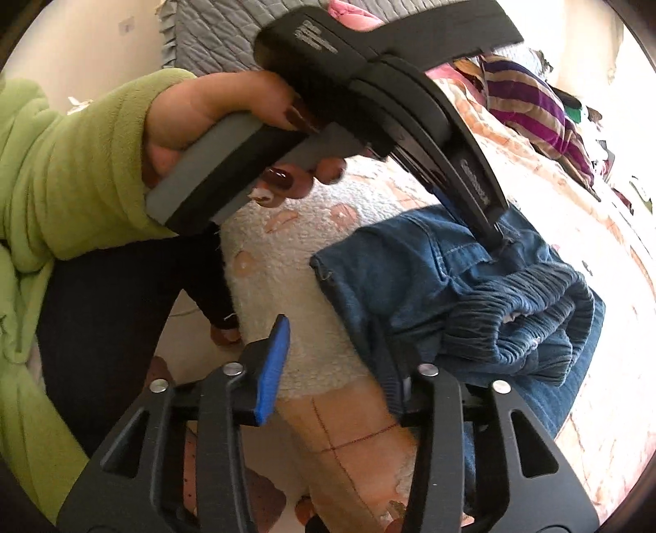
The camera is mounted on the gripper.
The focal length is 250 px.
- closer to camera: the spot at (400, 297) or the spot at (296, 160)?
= spot at (296, 160)
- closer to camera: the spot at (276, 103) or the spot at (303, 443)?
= spot at (276, 103)
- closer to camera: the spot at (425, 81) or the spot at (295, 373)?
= spot at (425, 81)
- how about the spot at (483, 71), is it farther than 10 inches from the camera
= yes
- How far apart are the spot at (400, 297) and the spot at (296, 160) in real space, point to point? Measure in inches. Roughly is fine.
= 4
